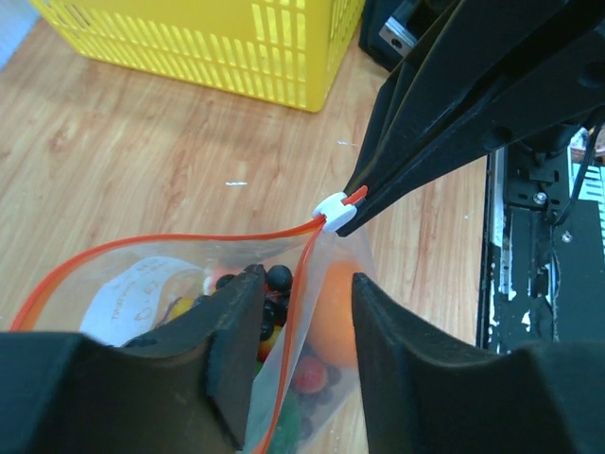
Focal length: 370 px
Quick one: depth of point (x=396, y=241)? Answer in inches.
16.2
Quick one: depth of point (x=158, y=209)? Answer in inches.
17.4
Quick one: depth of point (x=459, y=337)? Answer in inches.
14.6
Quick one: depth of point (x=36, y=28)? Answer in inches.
22.6
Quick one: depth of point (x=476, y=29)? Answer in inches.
4.2
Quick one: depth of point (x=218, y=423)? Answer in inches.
3.0
